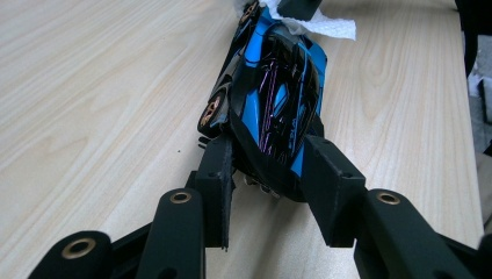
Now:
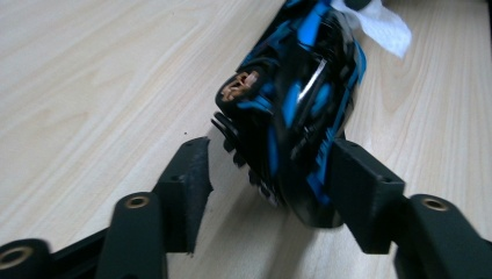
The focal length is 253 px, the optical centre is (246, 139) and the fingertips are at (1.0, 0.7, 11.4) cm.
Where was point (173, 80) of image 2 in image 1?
[166, 102]
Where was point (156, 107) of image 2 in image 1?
[150, 128]
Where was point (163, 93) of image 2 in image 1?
[156, 115]
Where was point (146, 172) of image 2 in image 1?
[144, 190]
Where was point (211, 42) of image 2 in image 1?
[200, 63]
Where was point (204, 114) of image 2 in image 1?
[195, 132]
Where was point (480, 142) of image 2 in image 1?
[455, 143]
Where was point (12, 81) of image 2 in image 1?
[17, 112]
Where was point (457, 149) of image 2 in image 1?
[433, 151]
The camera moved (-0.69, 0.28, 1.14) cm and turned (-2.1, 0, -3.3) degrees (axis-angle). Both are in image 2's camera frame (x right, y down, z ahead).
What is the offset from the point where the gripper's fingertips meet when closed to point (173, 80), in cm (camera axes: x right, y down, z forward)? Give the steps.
In image 1: (166, 102)
Lens distortion: small
With the camera's turn undone = (166, 102) rotated by (2.1, 0, 3.3) degrees = (168, 88)
Shift in y = 88 - 80 = 8 px, too small to triangulate
Estimated depth ≈ 17.0 cm
Right of the camera = (x - centre x) × depth / focal length = (173 - 246) × 17.0 / 253 = -4.9 cm
Down from the camera = (y - centre y) × depth / focal length = (80 - 139) × 17.0 / 253 = -4.0 cm
From the fingertips = (right, down, depth) - fingertips = (-4.9, -4.0, 17.0) - (1.0, 0.7, 11.4) = (-5.9, -4.7, 5.6) cm
Between the fingers? no
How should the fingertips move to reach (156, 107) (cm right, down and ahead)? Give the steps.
In image 1: (150, 128)
Lens distortion: small
With the camera's turn undone = (150, 128) rotated by (2.1, 0, 3.3) degrees = (151, 113)
Shift in y = 113 - 107 = 6 px, too small to triangulate
Estimated depth ≈ 15.7 cm
Right of the camera = (x - centre x) × depth / focal length = (156 - 246) × 15.7 / 253 = -5.6 cm
Down from the camera = (y - centre y) × depth / focal length = (107 - 139) × 15.7 / 253 = -2.0 cm
From the fingertips = (right, down, depth) - fingertips = (-5.6, -2.0, 15.7) - (1.0, 0.7, 11.4) = (-6.6, -2.7, 4.3) cm
Between the fingers? no
